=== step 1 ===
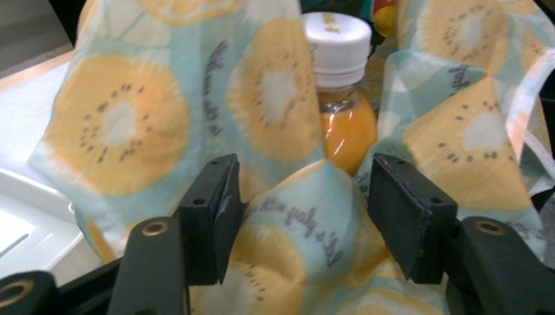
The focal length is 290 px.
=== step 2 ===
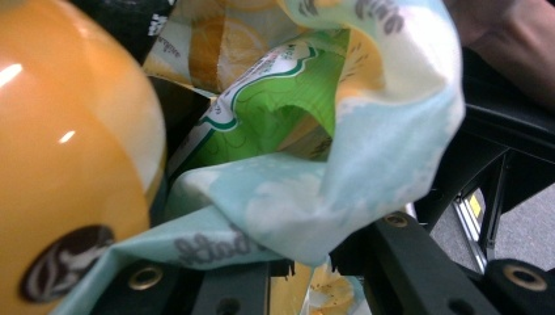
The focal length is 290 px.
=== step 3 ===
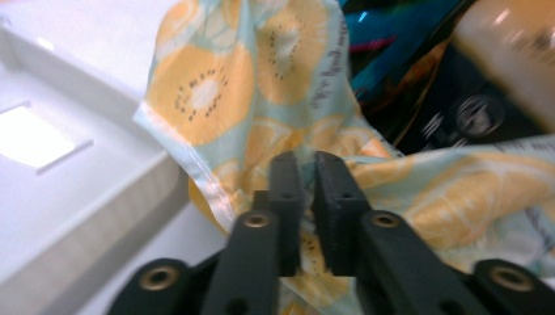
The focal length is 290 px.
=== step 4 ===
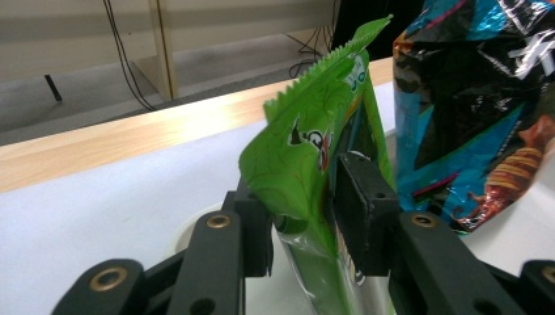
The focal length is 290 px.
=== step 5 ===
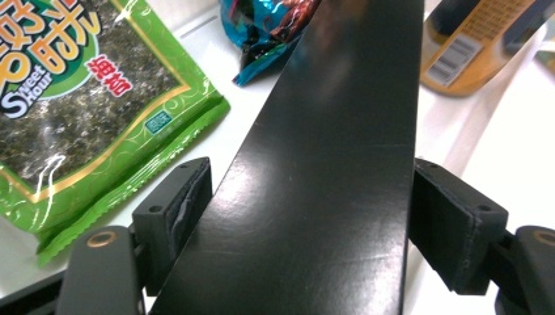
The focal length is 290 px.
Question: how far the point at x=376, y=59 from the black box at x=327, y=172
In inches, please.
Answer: Approx. 2.2 in.

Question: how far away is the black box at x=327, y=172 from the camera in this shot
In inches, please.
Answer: Approx. 3.0 in.

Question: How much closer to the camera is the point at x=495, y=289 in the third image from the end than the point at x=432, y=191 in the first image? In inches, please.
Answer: 0.9 in.

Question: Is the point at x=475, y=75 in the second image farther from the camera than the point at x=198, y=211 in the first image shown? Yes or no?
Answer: Yes.

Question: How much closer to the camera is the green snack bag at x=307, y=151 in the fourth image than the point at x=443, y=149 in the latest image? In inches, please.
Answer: 3.9 in.

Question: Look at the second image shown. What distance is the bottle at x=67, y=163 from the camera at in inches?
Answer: Approx. 2.0 in.

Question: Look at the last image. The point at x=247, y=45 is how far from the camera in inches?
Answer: Approx. 6.8 in.

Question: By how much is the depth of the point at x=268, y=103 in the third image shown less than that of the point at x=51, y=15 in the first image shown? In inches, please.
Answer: 53.8 in.

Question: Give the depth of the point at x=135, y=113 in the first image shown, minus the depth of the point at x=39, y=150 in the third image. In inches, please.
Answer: -2.3 in.

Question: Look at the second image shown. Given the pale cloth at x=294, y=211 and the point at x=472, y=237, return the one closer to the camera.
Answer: The pale cloth at x=294, y=211.

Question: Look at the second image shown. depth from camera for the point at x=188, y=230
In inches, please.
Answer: Approx. 2.4 in.

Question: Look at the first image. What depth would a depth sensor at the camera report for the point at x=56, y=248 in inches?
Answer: Approx. 8.3 in.

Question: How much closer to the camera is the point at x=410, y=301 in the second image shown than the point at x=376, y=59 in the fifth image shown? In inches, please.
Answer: 2.1 in.

